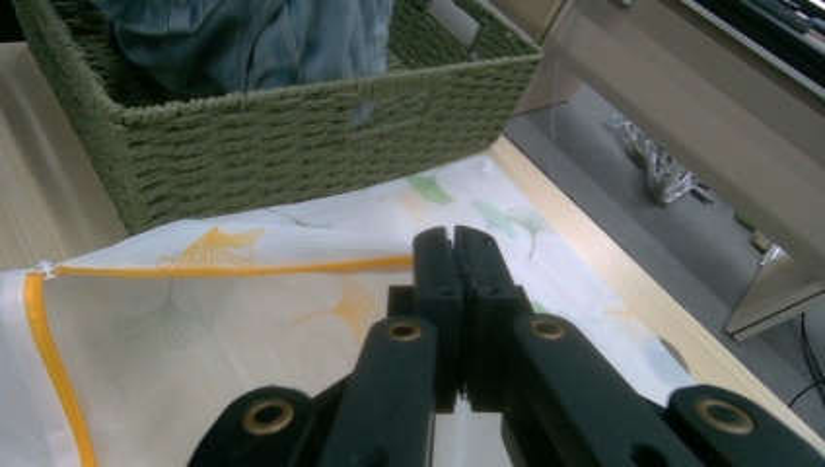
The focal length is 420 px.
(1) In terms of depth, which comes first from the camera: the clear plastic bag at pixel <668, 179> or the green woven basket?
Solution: green woven basket
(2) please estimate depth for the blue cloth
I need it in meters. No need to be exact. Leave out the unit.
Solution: 0.28
